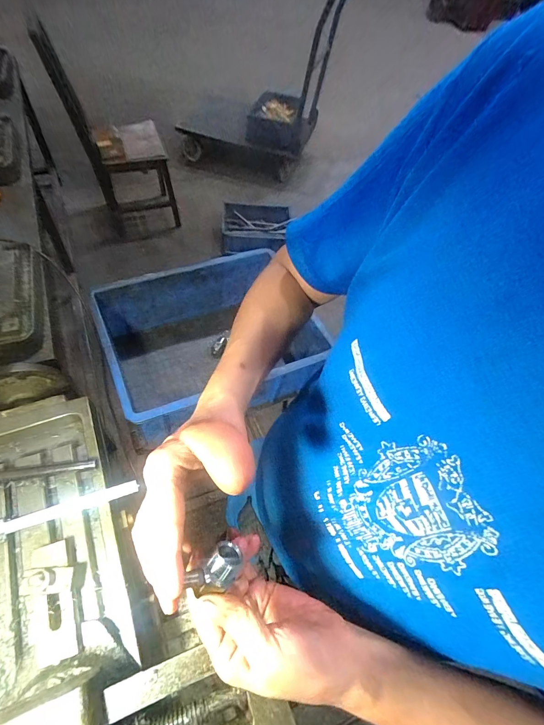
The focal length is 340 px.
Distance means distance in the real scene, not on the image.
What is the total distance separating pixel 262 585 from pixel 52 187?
2326 millimetres

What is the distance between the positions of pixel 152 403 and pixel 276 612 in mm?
524

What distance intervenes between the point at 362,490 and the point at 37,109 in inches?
94.33

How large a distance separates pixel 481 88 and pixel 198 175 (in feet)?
7.930

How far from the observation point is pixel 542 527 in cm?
16.7

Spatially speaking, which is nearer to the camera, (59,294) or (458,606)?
(458,606)

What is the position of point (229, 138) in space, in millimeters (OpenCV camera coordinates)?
(-281, -1317, 2215)

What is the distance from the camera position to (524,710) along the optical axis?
216mm

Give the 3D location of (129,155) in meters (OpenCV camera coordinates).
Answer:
(-0.710, -0.982, 1.717)

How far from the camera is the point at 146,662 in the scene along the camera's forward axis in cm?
32.5

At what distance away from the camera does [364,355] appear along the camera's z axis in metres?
0.246

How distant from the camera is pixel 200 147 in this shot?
7.476ft

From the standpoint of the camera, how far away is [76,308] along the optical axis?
58.02 inches

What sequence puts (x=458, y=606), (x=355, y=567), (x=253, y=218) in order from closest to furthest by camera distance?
(x=458, y=606), (x=355, y=567), (x=253, y=218)

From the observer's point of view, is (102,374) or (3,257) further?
(102,374)

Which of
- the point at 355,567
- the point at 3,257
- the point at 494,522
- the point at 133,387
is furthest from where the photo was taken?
the point at 3,257

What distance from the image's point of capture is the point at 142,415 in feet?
1.643

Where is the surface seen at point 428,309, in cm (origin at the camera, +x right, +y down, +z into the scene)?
(8.8, -2.7, 21.1)

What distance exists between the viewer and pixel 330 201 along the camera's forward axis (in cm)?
31.8

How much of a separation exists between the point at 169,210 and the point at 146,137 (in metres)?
0.330

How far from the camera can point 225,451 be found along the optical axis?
0.724ft

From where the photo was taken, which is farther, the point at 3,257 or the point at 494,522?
the point at 3,257

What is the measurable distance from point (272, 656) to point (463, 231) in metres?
0.267
